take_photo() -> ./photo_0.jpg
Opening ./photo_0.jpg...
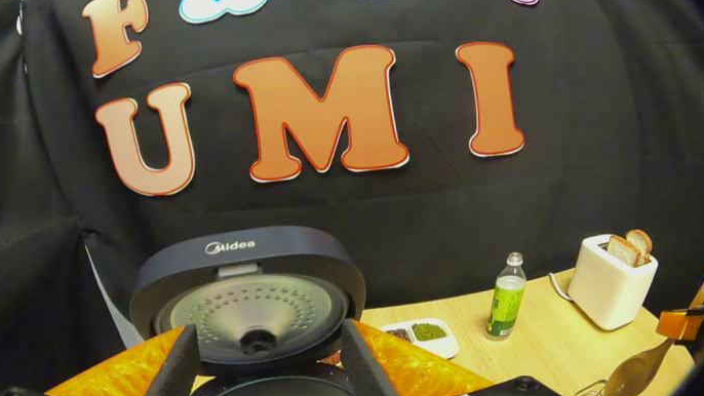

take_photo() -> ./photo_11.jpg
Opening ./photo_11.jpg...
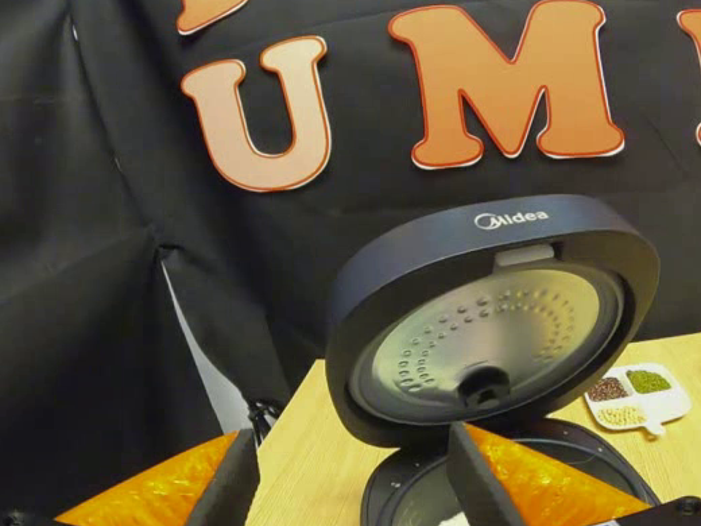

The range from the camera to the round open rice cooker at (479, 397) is 12.6 inches.
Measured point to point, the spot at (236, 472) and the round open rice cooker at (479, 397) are 9.9 inches apart.
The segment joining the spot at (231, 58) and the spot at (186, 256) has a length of 22.0 inches.
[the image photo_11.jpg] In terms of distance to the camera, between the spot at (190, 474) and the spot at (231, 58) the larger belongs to the spot at (231, 58).
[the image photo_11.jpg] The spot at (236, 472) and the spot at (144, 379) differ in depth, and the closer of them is the spot at (236, 472).
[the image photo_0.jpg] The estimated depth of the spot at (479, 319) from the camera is 26.8 inches.
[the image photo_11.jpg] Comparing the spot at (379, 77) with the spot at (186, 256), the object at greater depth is the spot at (186, 256).
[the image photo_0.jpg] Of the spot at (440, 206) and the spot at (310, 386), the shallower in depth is the spot at (310, 386).
